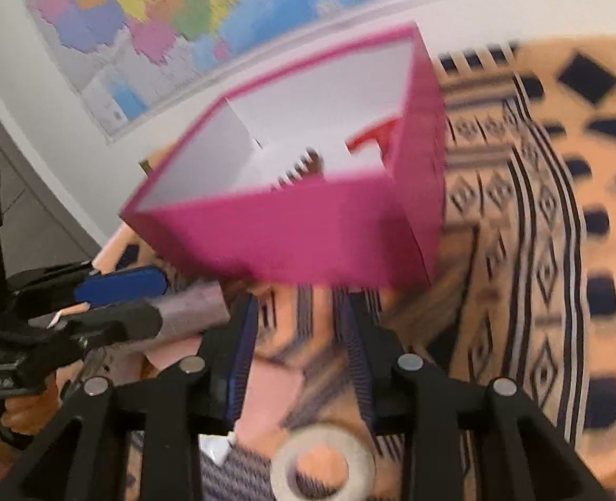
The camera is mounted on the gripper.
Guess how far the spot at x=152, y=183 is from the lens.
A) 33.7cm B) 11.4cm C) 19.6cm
A)
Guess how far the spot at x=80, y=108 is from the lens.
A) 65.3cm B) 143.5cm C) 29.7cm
A)
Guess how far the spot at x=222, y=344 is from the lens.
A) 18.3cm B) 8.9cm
B)
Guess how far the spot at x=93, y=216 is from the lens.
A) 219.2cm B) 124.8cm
B)
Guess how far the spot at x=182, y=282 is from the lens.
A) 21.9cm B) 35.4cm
B)
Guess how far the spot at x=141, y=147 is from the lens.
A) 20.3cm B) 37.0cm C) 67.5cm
C)
